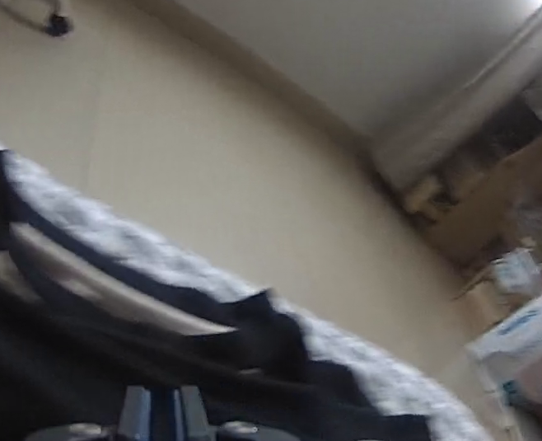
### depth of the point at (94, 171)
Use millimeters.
1147

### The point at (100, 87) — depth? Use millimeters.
1417

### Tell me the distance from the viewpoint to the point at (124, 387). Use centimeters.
20.8

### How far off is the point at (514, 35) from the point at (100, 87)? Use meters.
1.708

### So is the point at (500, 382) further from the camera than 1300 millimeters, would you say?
yes

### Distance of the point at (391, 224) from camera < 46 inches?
no

